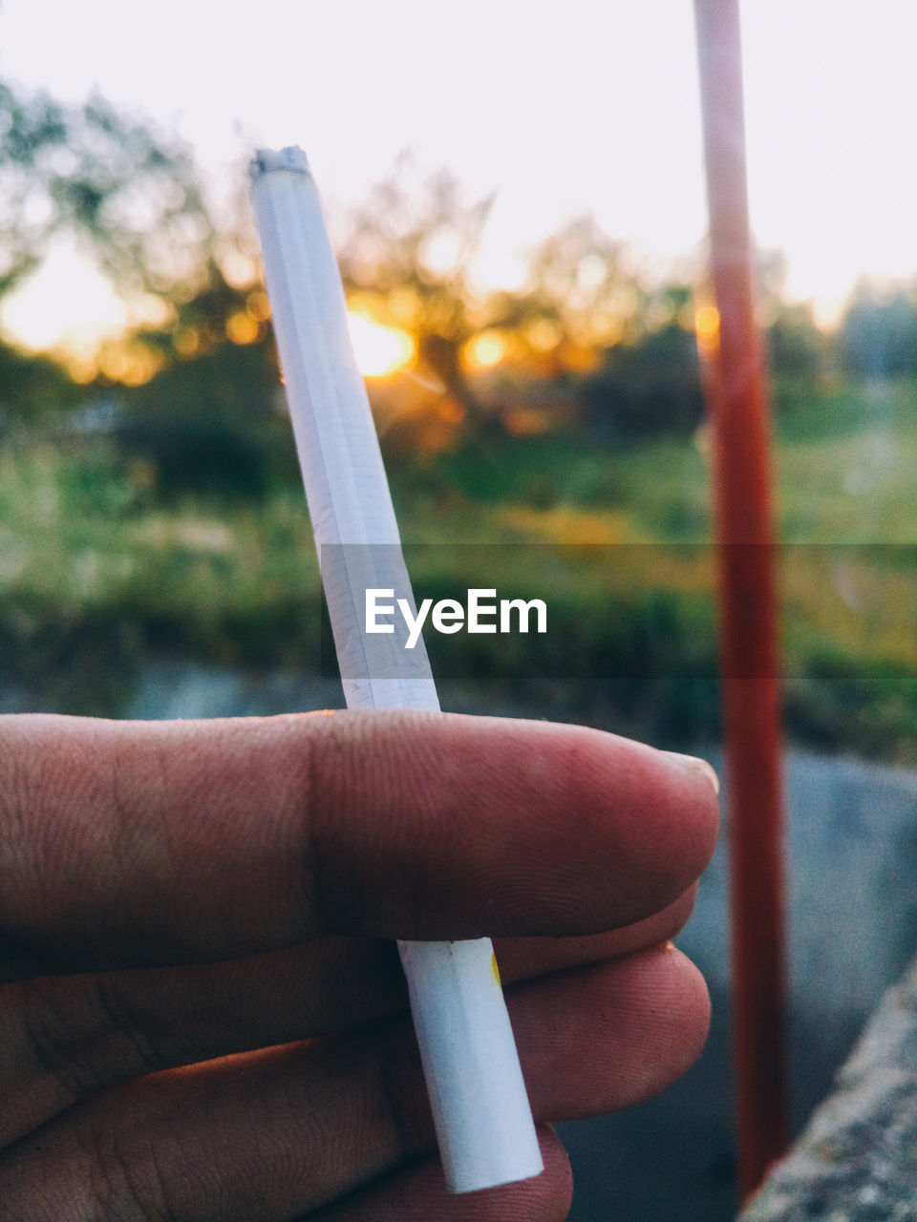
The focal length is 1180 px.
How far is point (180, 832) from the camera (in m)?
0.09
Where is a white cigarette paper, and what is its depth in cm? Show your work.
Position in the image: (370, 515)
Edges: (274, 156), (494, 1182)
Apparent size = sqrt((494 - 274)**2 + (1182 - 156)**2) = 1049 px
True size ~ 8.0 cm
Distance = focal length * true size / apparent size = 1180 * 8.0 / 1049 = 9.0 cm
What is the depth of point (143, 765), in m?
0.09
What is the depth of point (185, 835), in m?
0.09
